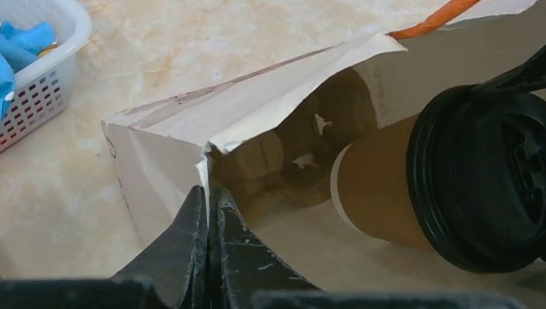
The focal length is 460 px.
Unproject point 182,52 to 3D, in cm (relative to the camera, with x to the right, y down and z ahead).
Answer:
(-10.1, -11.4, 50.4)

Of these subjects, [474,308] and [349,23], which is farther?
[349,23]

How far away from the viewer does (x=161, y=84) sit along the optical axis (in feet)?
1.564

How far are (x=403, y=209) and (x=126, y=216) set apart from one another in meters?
0.251

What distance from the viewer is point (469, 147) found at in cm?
21.8

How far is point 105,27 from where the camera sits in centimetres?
51.4

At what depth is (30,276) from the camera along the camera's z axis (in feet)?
1.166

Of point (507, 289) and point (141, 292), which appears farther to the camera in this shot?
point (507, 289)

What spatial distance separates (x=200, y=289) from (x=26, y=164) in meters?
0.399

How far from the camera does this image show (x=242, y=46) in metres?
0.517

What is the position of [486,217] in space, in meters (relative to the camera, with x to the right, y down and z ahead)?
(0.091, 0.027, 0.214)

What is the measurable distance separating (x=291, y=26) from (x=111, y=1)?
8.67 inches

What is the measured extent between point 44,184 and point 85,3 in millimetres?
249

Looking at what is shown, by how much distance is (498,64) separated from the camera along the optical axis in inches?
9.12

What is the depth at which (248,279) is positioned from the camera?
0.081 meters

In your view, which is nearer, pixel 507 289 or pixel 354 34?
pixel 507 289

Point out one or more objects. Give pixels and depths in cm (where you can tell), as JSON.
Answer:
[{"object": "coffee", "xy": [488, 174], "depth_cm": 21.9}, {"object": "bag", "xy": [166, 126]}]

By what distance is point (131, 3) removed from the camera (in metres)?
0.539
